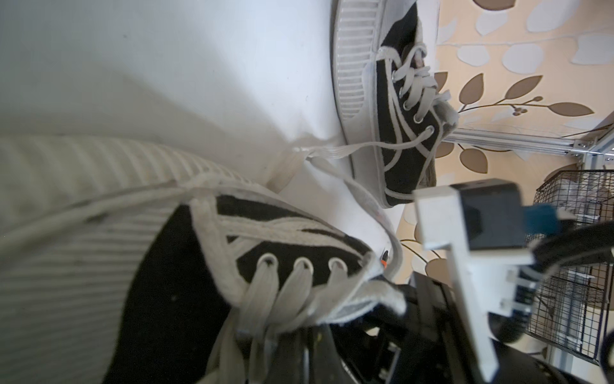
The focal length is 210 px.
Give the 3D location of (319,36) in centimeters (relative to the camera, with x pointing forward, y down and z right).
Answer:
(14.4, -9.8, 0.9)

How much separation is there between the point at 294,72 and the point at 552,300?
781 mm

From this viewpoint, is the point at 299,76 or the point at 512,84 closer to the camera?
the point at 299,76

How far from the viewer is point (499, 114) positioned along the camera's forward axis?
0.620 m

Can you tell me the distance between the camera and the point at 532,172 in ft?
2.082

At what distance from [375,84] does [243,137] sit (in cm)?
10.7

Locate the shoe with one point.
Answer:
[266,239]

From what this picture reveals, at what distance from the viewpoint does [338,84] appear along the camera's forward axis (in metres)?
0.166

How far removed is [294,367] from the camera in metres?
0.061

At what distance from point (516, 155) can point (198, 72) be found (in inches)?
35.98

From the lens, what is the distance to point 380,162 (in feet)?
0.685

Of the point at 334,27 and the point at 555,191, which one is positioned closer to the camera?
the point at 334,27

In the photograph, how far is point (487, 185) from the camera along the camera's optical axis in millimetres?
127

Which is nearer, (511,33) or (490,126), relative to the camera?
(511,33)

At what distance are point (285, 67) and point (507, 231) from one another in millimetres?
155

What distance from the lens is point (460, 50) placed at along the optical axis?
50.9 centimetres

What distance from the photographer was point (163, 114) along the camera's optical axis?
80 millimetres

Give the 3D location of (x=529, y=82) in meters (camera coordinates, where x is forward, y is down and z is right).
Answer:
(0.512, -0.246, 0.538)
